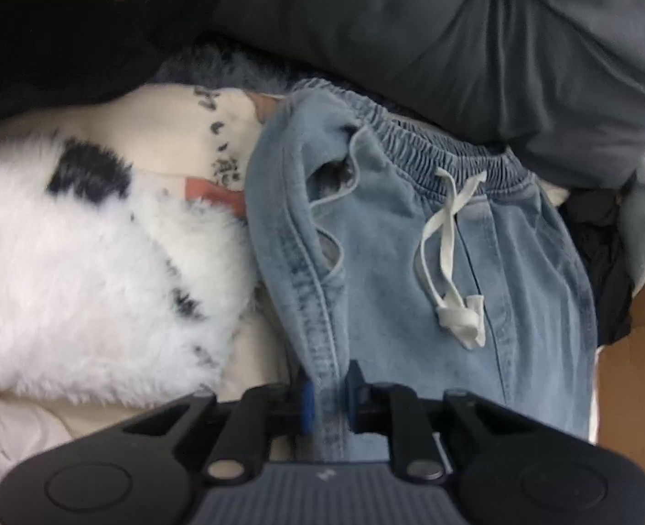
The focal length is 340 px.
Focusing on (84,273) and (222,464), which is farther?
(84,273)

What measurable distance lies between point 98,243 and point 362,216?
0.501ft

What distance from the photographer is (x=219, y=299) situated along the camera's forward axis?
0.464 ft

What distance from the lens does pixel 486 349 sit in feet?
0.902

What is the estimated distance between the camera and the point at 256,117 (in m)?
0.198

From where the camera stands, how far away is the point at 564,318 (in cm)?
36.0

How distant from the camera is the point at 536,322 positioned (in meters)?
0.325

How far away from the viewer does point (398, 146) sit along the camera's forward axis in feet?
0.783

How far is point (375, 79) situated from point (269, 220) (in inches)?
7.76

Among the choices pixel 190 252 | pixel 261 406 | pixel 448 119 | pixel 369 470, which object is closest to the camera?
pixel 369 470

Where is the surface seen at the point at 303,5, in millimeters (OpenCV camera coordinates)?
(-12, -172, 183)

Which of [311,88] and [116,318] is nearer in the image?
[116,318]

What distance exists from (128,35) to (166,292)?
10.2 cm

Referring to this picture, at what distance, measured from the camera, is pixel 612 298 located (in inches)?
15.25

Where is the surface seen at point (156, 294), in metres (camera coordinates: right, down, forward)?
(-0.061, 0.011, 0.118)

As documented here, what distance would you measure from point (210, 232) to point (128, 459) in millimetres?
114

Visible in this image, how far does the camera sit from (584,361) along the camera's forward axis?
0.385 m

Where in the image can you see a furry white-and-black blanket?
(82, 265)
